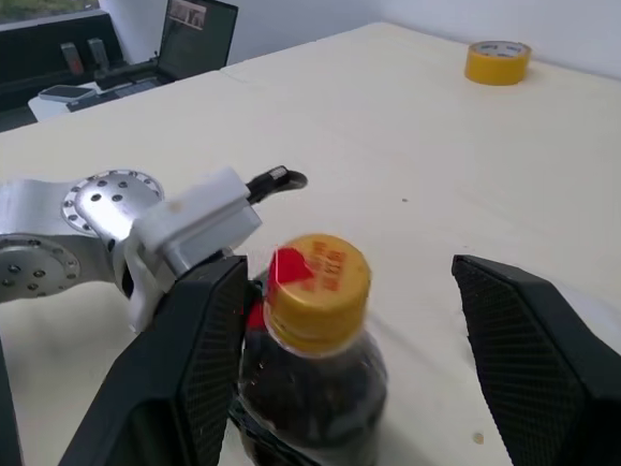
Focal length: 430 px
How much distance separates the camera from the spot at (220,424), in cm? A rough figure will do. 8 centimetres
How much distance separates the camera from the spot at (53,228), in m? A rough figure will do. 0.22 metres
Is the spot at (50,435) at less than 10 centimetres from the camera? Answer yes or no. No
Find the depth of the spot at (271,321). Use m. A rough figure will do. 0.12 metres
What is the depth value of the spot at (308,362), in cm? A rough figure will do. 12 centimetres
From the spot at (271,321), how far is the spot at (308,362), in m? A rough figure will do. 0.02 metres
